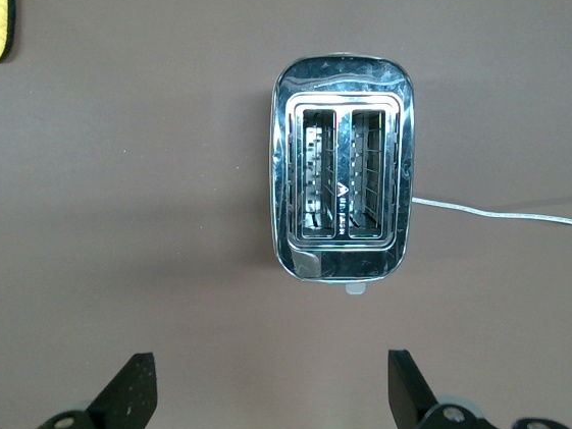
Operator: Say the depth of the toaster at pixel [342, 195]. Use cm. Roughly is fine.
Robot: 43cm.
Operator: Determine the distance from point [140, 229] to the toaster at pixel [342, 195]. Use cm. Roughly is fine.
Robot: 35cm.
Operator: What is the distance between the camera and point [7, 140], in cm? Roughly is fine.
Robot: 60cm.
Operator: Check whether the distance from the camera to point [86, 292] is below 100cm. Yes or no?
Robot: Yes.
